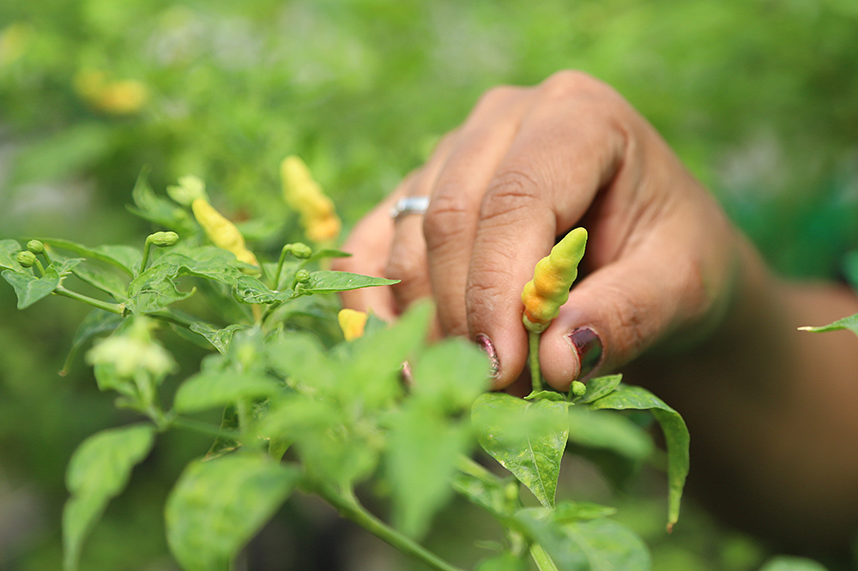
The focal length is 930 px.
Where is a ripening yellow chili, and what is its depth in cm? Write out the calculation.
Pixel: (552, 281)
Endpoints: (528, 329), (580, 228)
Size in pixels = √((580 − 528)² + (329 − 228)²) = 114 px
Actual size ≈ 2.7 cm
Depth = focal length × actual size / size in pixels = 930 × 2.7 / 114 = 22.0 cm
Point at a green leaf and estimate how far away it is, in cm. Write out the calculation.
Pixel: (669, 431)
Endpoints: (625, 385), (678, 517)
Size in pixels = √((678 − 625)² + (517 − 385)²) = 142 px
Actual size ≈ 3.3 cm
Depth = focal length × actual size / size in pixels = 930 × 3.3 / 142 = 21.6 cm
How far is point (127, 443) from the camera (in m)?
0.167
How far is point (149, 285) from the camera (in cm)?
20.7
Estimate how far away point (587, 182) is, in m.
0.281
